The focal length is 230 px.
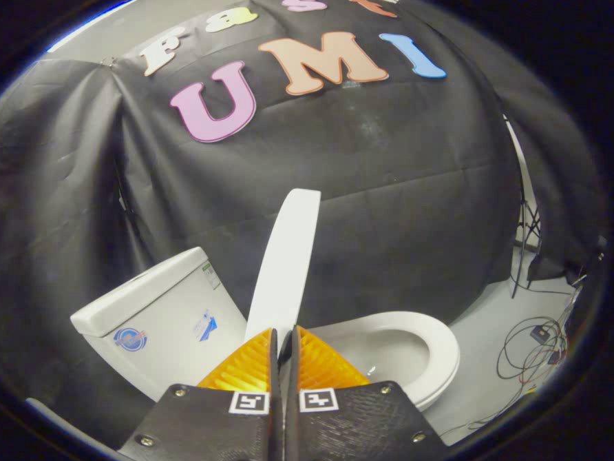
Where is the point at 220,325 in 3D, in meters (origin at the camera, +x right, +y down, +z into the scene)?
(-0.180, 0.230, 0.413)

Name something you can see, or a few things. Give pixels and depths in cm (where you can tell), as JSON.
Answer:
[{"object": "toilet lid", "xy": [288, 256]}, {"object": "open seat", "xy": [422, 346], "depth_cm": 35.0}, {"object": "tank", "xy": [161, 319], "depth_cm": 27.5}]

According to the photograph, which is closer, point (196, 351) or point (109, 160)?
point (196, 351)

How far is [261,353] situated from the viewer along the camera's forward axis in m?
0.100

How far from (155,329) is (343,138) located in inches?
28.30

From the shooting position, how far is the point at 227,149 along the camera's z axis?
27.29 inches

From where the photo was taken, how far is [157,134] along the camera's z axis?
68.9cm

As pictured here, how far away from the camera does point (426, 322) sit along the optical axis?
15.28 inches

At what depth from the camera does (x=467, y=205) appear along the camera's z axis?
2.080 feet

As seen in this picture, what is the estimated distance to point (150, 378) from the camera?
0.195 meters

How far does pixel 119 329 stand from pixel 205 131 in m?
0.759

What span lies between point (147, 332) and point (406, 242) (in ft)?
2.389

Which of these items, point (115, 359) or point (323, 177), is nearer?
point (115, 359)

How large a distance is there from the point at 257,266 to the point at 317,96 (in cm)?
69.7

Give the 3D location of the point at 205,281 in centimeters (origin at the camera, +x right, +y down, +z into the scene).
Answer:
(-22.0, 12.6, 44.4)

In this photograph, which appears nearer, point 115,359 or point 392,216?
point 115,359

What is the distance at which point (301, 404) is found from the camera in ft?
0.187

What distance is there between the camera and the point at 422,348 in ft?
1.144
